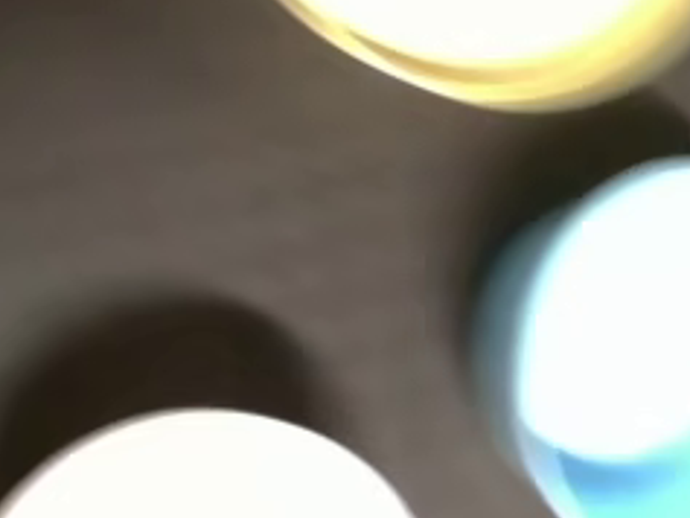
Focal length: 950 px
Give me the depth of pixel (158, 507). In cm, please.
about 26 centimeters
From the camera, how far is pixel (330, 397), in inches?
about 11 inches
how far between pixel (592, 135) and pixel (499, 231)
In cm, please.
about 5 centimeters
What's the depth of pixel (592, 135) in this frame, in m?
about 0.33 meters
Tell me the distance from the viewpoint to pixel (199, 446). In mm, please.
about 238 millimeters
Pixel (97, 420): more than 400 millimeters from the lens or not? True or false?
false
